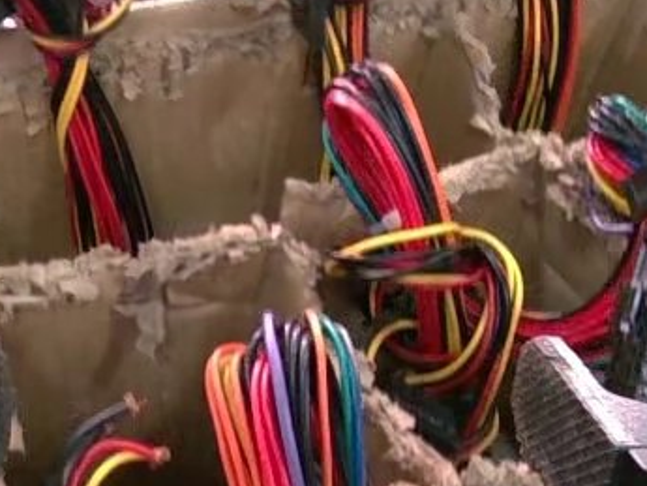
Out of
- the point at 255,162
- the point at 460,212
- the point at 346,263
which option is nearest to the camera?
the point at 346,263

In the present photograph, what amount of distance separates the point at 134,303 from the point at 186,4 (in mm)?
97

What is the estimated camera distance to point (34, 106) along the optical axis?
24.1cm

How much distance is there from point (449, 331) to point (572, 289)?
53mm

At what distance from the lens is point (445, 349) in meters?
0.22

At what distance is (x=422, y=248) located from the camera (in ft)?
0.67

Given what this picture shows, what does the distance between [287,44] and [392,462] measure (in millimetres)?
146

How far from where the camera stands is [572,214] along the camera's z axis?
0.24 meters

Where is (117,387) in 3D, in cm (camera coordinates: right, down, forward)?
(-5.8, 4.1, 22.4)

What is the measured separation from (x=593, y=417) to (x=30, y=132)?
0.18 m

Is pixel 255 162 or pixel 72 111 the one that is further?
pixel 255 162

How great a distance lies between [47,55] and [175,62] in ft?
0.14

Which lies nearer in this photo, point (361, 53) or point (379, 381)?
point (379, 381)

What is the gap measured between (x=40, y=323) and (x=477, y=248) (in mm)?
112

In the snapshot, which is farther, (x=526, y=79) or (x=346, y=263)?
(x=526, y=79)

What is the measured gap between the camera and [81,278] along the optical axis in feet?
0.66

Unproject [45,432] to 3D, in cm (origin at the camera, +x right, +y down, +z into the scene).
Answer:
(-7.8, 5.3, 21.8)

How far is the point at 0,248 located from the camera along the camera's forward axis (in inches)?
10.16

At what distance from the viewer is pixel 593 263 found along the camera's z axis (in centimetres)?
24.1

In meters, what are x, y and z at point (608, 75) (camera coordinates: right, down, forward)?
(0.108, -0.064, 0.343)

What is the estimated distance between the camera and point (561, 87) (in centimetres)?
32.5

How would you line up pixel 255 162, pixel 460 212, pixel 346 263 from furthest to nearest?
1. pixel 255 162
2. pixel 460 212
3. pixel 346 263

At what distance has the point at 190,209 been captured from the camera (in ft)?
0.95
